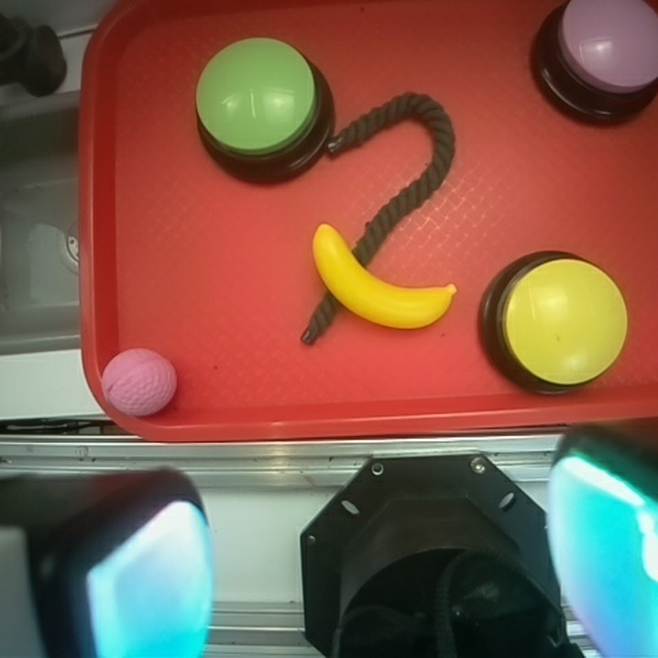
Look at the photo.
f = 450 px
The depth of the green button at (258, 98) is 25 centimetres.
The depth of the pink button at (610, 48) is 26 centimetres.
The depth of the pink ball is 25 centimetres.
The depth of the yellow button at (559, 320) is 25 centimetres.
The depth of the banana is 26 centimetres.
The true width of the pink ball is 4 centimetres.
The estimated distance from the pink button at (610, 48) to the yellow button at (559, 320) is 17 centimetres.
